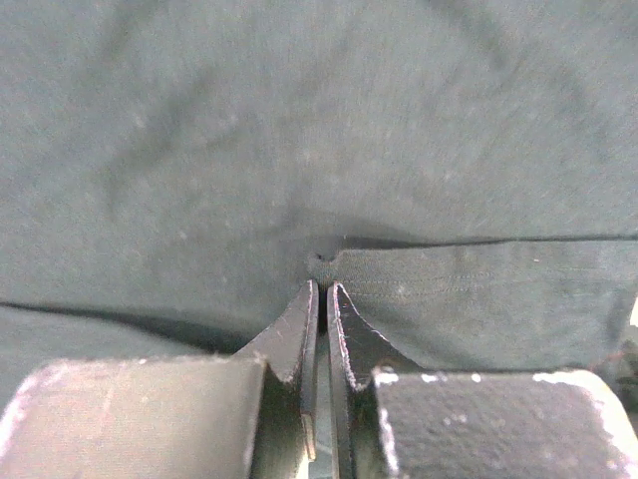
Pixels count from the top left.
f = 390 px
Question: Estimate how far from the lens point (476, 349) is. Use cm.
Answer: It's roughly 19.6cm from the lens.

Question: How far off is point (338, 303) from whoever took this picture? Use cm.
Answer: 11.7cm or so.

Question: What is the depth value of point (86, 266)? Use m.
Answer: Depth: 0.170m.

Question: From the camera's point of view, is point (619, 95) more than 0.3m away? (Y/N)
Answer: N

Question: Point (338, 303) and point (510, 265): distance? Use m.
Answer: roughly 0.105m

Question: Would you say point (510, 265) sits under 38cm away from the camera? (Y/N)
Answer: Y

